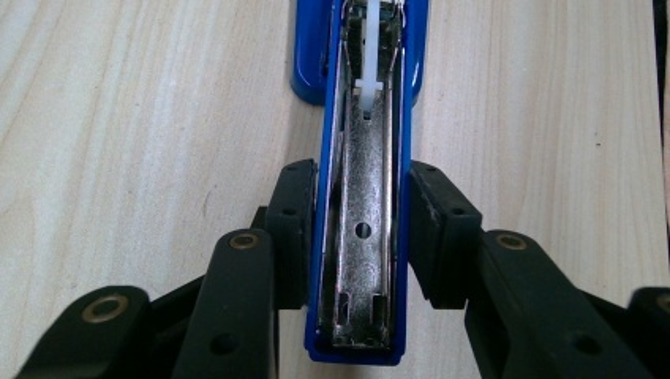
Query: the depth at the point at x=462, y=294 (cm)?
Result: Approximately 7.9 cm.
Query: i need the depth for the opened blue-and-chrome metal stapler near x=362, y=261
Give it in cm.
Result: The opened blue-and-chrome metal stapler near x=362, y=261 sits about 8.7 cm away.
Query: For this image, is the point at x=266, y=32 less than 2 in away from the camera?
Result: Nope.
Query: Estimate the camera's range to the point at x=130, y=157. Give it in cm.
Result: I'd say 12.1 cm.
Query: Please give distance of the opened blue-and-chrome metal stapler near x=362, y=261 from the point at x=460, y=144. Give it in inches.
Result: Straight line: 2.9 in.
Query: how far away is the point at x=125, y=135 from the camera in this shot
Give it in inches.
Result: Depth: 4.8 in.
